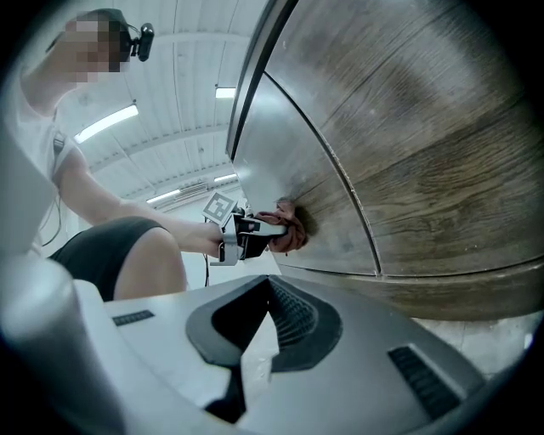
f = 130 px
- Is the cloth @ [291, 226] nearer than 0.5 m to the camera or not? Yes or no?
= yes
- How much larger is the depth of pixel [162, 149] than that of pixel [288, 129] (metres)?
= 2.091
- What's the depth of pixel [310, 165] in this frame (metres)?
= 0.213
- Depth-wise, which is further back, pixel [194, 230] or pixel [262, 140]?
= pixel [262, 140]
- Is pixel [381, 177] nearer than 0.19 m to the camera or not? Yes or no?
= yes
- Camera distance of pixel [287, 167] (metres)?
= 0.264
